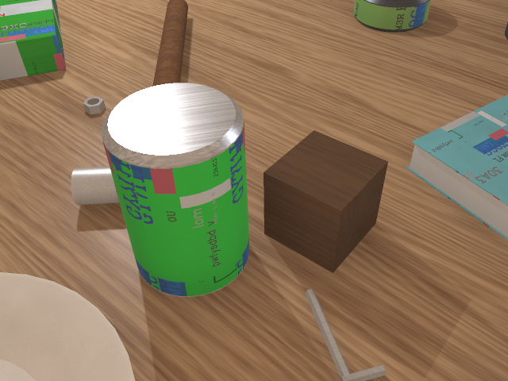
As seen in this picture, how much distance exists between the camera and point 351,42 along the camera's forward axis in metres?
0.56

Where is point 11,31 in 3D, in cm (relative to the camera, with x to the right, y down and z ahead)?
(-24.3, -15.9, 50.9)

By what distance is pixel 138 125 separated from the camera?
0.26m

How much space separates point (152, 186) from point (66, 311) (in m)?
0.10

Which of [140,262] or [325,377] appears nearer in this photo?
[325,377]

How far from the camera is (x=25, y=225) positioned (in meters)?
0.36

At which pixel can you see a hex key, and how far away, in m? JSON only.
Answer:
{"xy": [335, 347], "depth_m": 0.279}

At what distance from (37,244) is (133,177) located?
140mm

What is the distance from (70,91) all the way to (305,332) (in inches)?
13.40

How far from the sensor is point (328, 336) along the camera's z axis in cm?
28.4

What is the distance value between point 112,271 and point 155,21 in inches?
14.94

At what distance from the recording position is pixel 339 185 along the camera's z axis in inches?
11.89

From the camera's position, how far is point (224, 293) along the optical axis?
314 millimetres

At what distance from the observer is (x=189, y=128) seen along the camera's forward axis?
0.834ft

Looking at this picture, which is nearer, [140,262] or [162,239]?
[162,239]

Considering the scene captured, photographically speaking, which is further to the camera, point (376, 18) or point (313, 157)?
point (376, 18)

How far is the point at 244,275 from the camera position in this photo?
323 millimetres

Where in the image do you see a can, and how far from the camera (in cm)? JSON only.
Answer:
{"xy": [182, 185], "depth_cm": 24.7}

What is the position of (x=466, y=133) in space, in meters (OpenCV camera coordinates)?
(0.161, -0.043, 0.386)
